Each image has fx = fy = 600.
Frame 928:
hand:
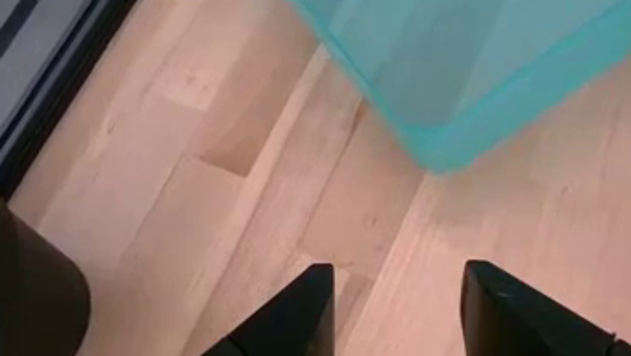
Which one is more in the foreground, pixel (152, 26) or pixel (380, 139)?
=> pixel (380, 139)
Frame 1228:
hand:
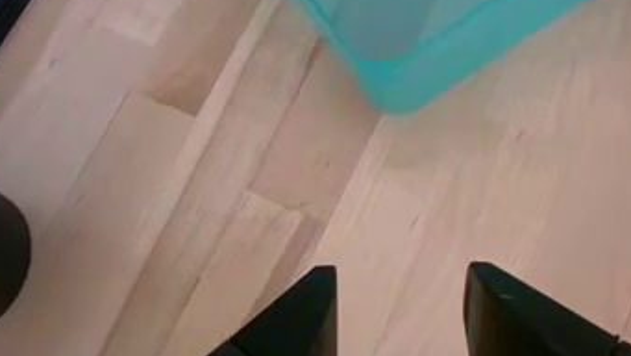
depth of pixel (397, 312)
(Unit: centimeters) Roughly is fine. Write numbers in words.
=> twenty-eight centimetres
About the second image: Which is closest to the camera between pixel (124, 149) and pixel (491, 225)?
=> pixel (491, 225)
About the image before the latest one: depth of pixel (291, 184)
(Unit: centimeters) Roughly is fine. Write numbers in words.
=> thirty-four centimetres
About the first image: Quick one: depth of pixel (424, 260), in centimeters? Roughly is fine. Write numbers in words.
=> thirty centimetres
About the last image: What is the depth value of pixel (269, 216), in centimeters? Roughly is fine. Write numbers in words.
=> thirty-one centimetres
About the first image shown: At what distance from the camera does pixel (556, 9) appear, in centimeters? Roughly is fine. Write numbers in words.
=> thirty-three centimetres
